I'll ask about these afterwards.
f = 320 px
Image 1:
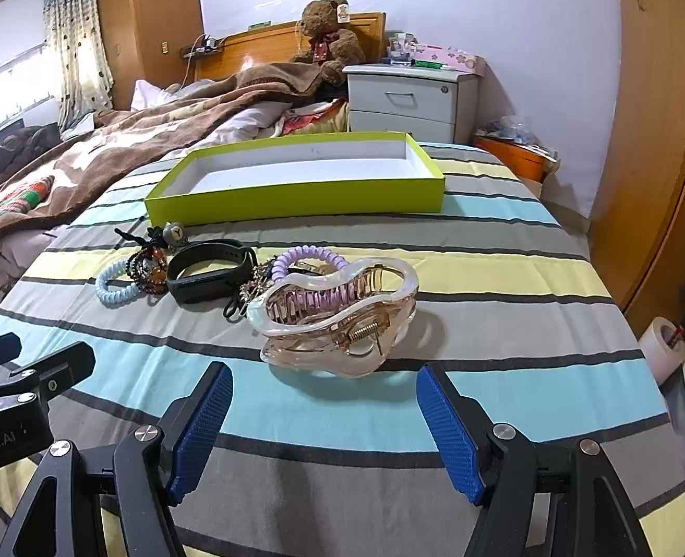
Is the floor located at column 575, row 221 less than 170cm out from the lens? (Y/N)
Y

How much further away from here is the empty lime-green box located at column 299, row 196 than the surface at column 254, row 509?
approximately 15.7cm

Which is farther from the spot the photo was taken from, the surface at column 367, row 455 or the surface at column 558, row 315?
the surface at column 558, row 315

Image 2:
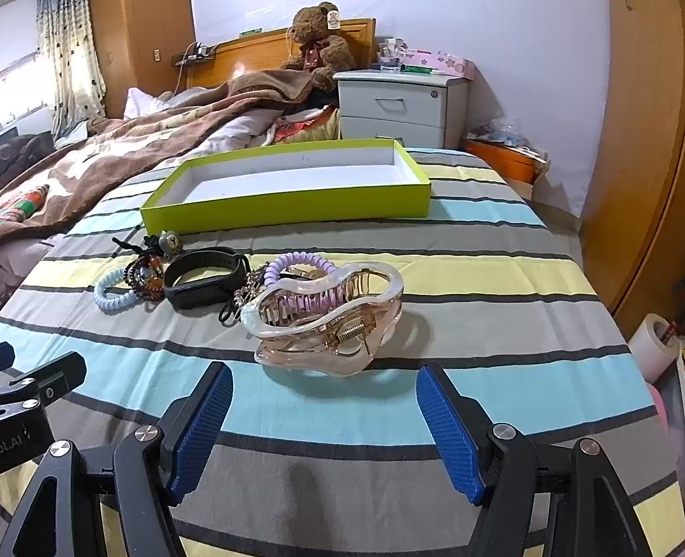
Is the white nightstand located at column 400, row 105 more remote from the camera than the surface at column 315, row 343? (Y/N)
Y

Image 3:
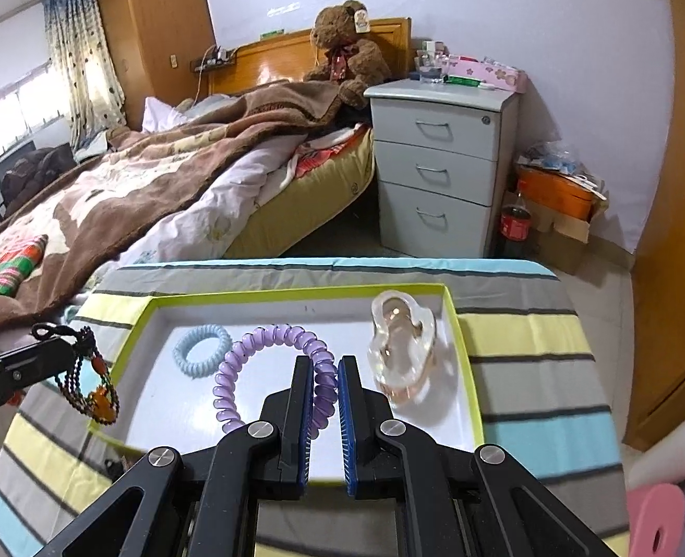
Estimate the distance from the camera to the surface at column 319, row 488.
approximately 17.2cm

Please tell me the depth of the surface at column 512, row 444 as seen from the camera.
approximately 17.7cm

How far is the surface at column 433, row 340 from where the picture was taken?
approximately 20.4cm

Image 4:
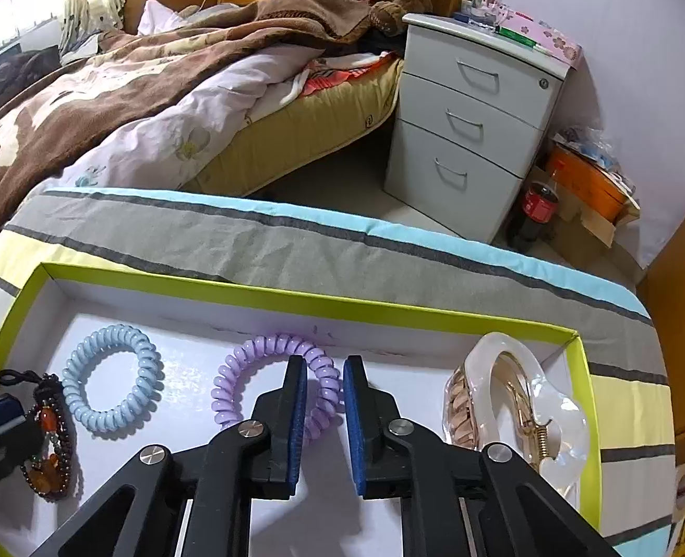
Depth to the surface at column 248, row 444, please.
approximately 6.9cm

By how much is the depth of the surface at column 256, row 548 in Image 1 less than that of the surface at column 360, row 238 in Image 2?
17.4cm

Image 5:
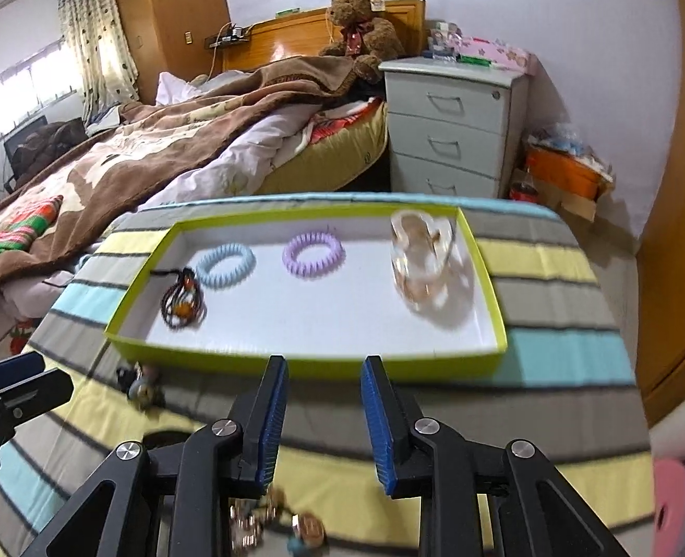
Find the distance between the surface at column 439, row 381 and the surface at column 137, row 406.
approximately 20.9cm

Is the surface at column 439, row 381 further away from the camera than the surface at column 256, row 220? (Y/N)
N

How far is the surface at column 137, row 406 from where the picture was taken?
approximately 18.3cm

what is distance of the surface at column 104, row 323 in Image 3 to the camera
approximately 30.3cm

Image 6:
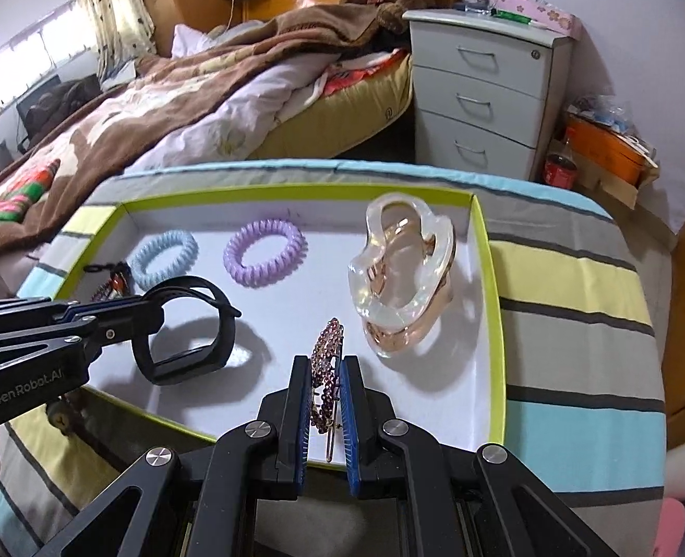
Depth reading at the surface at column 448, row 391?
approximately 13.9cm

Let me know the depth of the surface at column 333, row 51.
approximately 72.3cm

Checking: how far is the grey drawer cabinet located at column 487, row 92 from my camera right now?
approximately 65.7cm

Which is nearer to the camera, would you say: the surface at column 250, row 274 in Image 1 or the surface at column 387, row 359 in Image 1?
the surface at column 387, row 359 in Image 1

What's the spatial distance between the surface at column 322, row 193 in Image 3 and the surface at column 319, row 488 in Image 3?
approximately 80.3cm

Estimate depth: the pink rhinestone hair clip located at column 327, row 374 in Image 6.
approximately 12.5cm

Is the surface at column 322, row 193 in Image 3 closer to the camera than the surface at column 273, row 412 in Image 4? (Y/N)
N

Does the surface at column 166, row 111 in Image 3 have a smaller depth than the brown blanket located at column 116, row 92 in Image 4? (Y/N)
N

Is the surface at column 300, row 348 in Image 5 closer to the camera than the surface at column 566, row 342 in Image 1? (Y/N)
N

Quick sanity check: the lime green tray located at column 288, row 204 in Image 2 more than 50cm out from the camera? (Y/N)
N

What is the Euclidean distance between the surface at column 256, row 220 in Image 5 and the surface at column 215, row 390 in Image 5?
approximately 16.3cm

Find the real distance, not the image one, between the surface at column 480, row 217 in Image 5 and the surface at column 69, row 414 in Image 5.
approximately 42.6cm

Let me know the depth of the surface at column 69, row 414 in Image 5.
approximately 17.2cm

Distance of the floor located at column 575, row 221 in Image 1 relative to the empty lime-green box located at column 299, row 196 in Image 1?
approximately 146.3cm

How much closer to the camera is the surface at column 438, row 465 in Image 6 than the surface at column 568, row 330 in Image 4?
5.6cm

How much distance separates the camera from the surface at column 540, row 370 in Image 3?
approximately 21.6cm

